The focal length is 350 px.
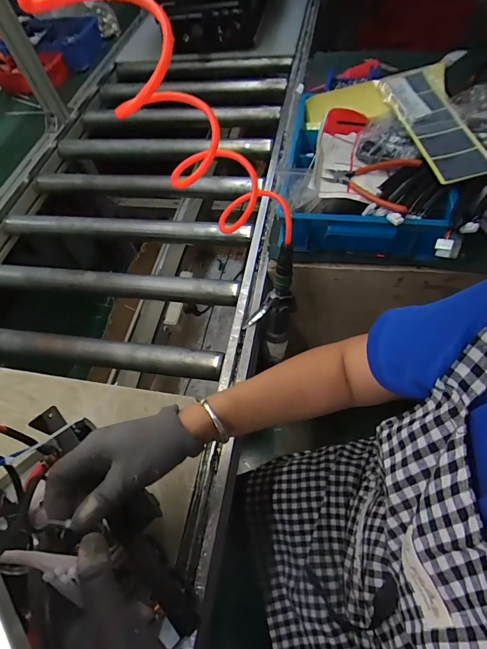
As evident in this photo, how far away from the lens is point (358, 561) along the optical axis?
0.455m

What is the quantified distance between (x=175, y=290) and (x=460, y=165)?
521 millimetres

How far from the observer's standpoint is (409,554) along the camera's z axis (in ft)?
0.953

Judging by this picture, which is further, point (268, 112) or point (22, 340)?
point (268, 112)

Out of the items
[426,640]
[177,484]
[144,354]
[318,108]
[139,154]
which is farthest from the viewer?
[139,154]

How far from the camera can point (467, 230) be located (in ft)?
1.772

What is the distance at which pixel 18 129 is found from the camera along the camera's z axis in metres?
1.061

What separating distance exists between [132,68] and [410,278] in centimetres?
120.6

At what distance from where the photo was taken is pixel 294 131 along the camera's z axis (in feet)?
2.311

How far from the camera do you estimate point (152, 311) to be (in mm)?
909

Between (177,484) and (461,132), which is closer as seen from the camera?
(177,484)

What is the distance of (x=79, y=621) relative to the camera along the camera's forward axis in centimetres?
28.4

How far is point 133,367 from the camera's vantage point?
0.607 m

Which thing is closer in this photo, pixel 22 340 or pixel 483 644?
pixel 483 644

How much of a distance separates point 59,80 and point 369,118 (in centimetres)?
110.7

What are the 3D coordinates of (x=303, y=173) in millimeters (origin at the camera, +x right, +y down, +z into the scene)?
(101, -254, 597)

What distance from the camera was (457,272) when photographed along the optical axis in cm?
57.3

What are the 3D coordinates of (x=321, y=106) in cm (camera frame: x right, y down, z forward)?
(16.0, -44.5, 72.5)

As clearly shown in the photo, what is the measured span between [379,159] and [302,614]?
729mm

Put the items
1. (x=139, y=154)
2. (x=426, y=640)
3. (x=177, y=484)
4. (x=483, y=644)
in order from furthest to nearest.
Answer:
(x=139, y=154) > (x=177, y=484) > (x=426, y=640) > (x=483, y=644)

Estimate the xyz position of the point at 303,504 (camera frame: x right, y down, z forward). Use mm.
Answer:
(98, 295, 583)

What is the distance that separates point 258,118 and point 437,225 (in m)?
0.701

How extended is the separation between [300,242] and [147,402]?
36.3cm
